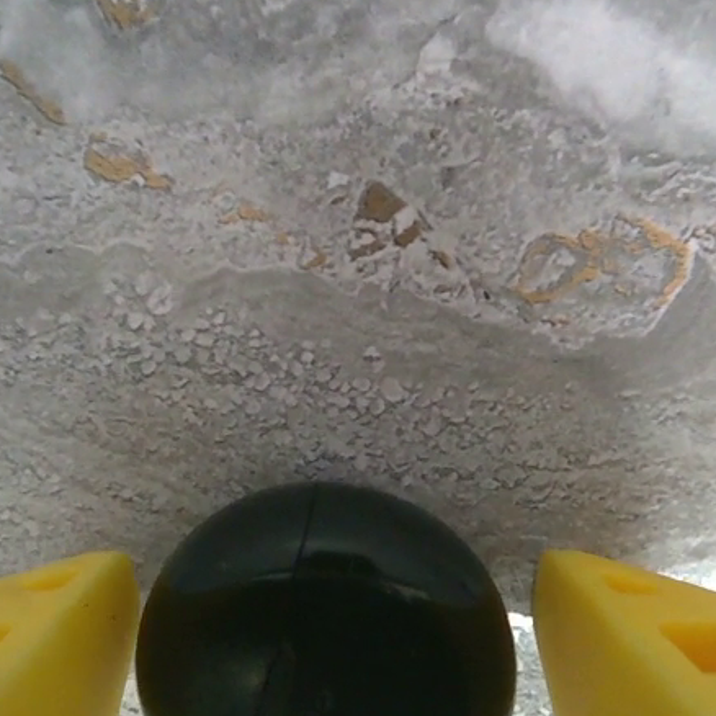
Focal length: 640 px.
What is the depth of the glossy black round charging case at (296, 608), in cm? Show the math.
Physical span ≈ 4.4 cm
Edge pixels: (146, 608), (504, 608)
Apparent span = 504 − 146 = 358 px
Depth = focal length × physical span / apparent span = 640 × 4.4 / 358 = 7.9 cm
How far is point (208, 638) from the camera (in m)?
0.075
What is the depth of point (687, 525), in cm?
9.0
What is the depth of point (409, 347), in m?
0.087
